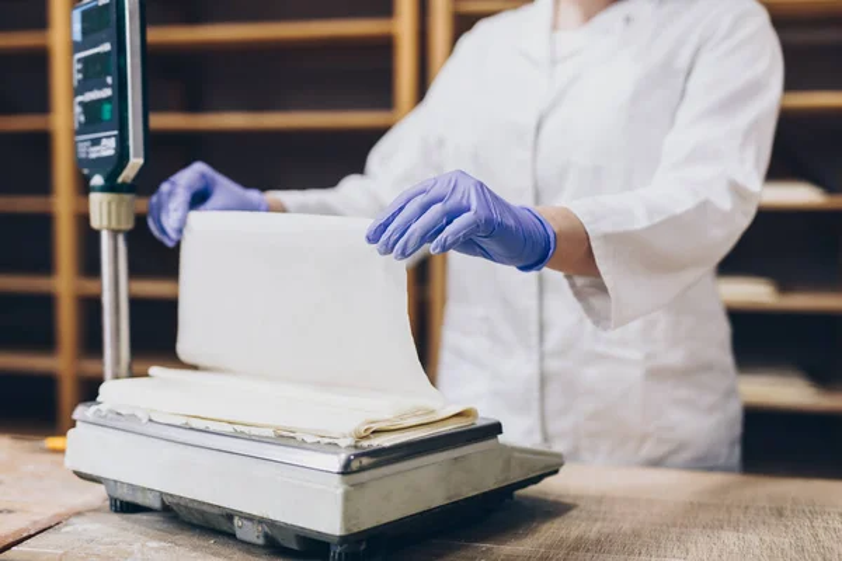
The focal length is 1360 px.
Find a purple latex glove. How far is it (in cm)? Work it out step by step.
Location: (463, 223)
Endpoints: (382, 213), (555, 236)
Size in the image = √((555 - 382)² + (236 - 213)²) = 175 px
Real size ≈ 16.5 cm
Distance from the camera = focal length × real size / size in the image = 1360 × 16.5 / 175 = 128.2 cm
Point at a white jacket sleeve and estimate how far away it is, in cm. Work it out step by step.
Location: (691, 181)
Endpoints: (606, 327), (772, 30)
Size in the image = √((772 - 606)² + (327 - 30)²) = 340 px
Real size ≈ 39.0 cm
Distance from the camera = focal length × real size / size in the image = 1360 × 39.0 / 340 = 156.0 cm
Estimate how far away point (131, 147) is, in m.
1.371
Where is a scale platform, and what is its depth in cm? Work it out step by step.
Location: (301, 478)
Endpoints: (65, 462), (557, 470)
Size in the image = √((557 - 65)² + (470 - 462)²) = 492 px
Real size ≈ 43.1 cm
Distance from the camera = focal length × real size / size in the image = 1360 × 43.1 / 492 = 119.1 cm
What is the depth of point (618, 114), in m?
1.777
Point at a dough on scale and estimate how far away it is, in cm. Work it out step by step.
Location: (291, 335)
Endpoints: (178, 313), (476, 414)
Size in the image = √((476 - 178)² + (414 - 313)²) = 315 px
Real size ≈ 29.7 cm
Distance from the camera = focal length × real size / size in the image = 1360 × 29.7 / 315 = 128.2 cm
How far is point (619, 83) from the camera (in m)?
1.781
